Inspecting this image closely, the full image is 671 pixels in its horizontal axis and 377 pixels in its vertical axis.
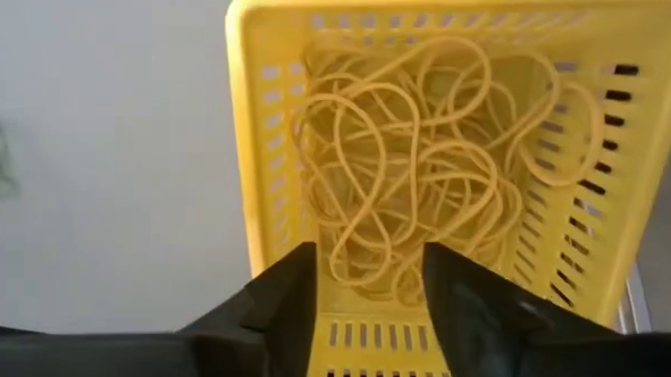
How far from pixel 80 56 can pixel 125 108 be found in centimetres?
2.6

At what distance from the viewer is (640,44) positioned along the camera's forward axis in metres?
0.096

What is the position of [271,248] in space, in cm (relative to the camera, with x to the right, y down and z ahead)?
(-2.0, 1.9, 11.6)

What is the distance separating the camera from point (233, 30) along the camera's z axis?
0.091 meters

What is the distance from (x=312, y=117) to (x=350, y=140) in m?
0.017

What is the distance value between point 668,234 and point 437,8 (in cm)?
16.7

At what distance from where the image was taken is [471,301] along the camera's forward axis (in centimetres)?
7.5

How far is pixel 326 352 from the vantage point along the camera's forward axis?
16.2 cm

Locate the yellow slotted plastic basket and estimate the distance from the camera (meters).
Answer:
[267,159], 0.110 meters

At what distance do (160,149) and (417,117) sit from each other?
0.111 meters

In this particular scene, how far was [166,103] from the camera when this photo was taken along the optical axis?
0.156m

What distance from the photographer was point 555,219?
0.133 metres

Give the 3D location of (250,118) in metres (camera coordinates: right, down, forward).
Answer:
(-0.023, -0.019, 0.099)

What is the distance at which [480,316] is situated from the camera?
2.80 inches

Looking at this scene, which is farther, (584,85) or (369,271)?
(369,271)

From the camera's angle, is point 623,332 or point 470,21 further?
point 623,332

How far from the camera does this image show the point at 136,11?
0.471ft

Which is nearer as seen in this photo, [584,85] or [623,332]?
[584,85]
